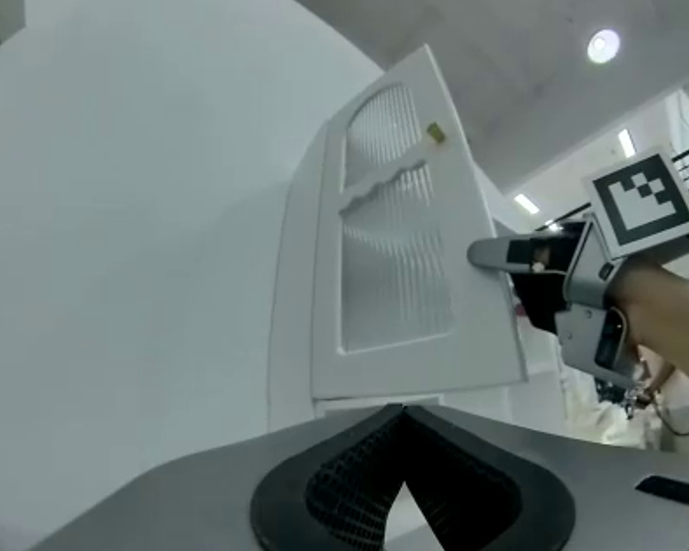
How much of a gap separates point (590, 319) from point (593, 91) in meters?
6.291

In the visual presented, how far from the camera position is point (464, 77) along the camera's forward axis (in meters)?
3.714

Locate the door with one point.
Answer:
[399,261]

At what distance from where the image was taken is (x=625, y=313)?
11.8cm

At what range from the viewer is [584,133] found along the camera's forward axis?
3416mm

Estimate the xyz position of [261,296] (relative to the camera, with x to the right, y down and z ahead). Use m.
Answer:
(-0.209, 0.052, 0.664)

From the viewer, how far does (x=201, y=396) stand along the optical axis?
20.43 inches

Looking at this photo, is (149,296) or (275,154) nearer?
(149,296)

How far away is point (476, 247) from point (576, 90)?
6132 millimetres

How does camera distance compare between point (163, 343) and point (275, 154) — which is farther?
point (275, 154)

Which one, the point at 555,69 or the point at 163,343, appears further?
the point at 555,69

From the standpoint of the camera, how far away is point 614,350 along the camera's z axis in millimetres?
122

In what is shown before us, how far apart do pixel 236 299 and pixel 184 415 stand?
28.0cm

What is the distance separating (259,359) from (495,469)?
0.621m

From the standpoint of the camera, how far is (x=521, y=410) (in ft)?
2.977

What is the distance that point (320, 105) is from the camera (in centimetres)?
104.4

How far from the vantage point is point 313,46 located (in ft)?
4.019

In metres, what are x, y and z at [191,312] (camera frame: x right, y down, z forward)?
(-0.345, 0.081, 0.569)
